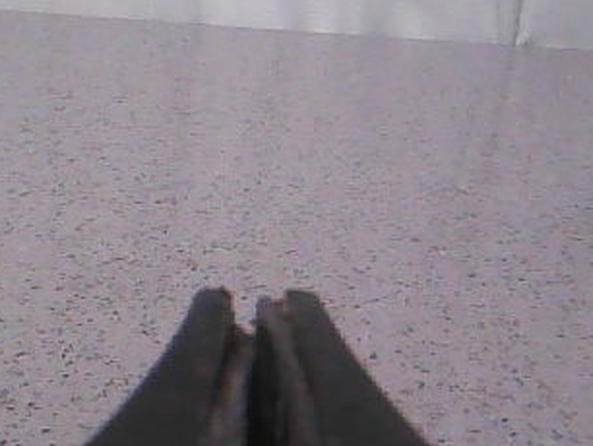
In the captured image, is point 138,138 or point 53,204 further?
point 138,138

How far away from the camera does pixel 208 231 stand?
399 millimetres

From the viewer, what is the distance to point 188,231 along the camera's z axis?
0.40 meters

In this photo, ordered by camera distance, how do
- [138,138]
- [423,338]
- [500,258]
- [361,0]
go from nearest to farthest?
[423,338], [500,258], [138,138], [361,0]

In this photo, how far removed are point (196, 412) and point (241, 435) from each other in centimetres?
1.1

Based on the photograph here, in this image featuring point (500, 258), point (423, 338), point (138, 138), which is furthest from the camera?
point (138, 138)

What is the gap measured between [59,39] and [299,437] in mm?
632

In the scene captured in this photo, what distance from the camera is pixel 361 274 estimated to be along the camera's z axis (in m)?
0.38

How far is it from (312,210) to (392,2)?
383 mm

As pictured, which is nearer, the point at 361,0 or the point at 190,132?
the point at 190,132

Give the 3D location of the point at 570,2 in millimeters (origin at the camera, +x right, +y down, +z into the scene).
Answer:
(222, -178, 766)

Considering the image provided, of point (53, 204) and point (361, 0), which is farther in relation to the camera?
point (361, 0)

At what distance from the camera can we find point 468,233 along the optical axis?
418 mm

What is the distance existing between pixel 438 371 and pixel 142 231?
0.14 metres

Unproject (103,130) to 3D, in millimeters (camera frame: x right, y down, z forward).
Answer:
(-103, -49, 504)

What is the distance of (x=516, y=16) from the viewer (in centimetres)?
77.4

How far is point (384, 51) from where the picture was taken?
722 mm

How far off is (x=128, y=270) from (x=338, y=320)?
83 millimetres

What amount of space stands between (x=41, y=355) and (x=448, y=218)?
0.20 metres

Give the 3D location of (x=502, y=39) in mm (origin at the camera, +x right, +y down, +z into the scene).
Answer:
(171, -151, 781)

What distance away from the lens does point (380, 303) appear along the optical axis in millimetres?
356

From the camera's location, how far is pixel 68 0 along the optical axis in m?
0.75

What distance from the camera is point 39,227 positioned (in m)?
0.39
